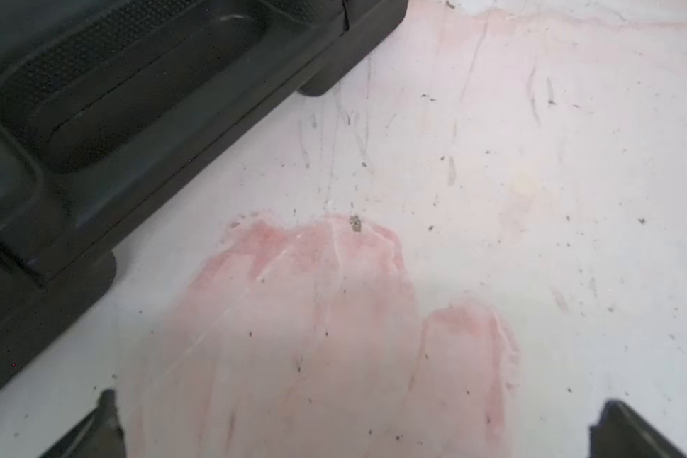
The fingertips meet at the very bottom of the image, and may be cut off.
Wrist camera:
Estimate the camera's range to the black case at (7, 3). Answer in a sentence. It's 13.4cm away.
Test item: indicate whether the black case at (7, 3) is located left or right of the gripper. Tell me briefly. left
